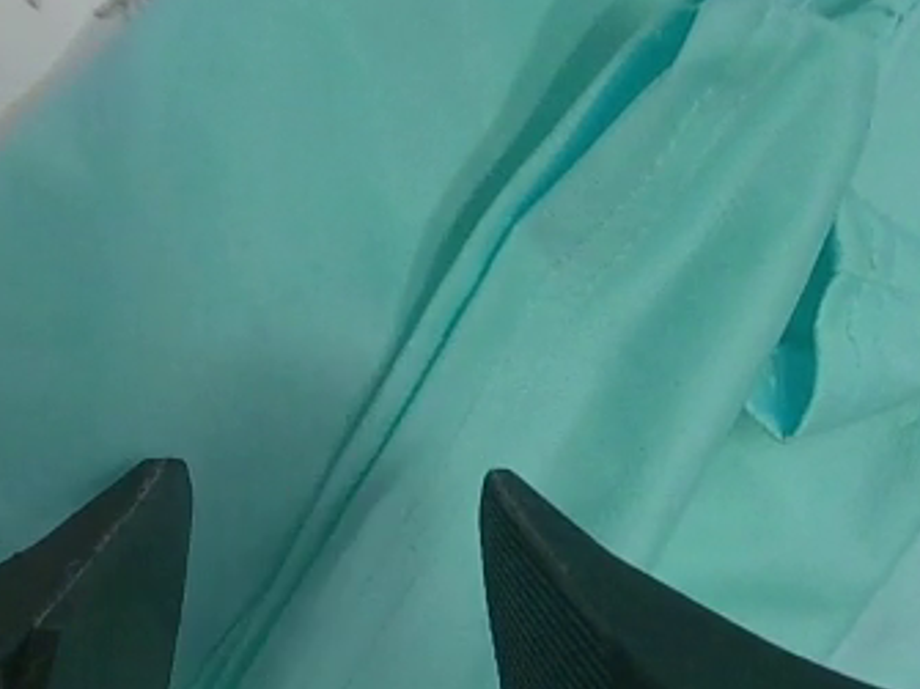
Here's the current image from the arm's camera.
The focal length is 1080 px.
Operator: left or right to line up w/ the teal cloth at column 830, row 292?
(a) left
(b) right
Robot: b
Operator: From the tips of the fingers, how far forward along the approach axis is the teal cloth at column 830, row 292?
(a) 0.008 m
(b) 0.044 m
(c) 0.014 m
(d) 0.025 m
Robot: b
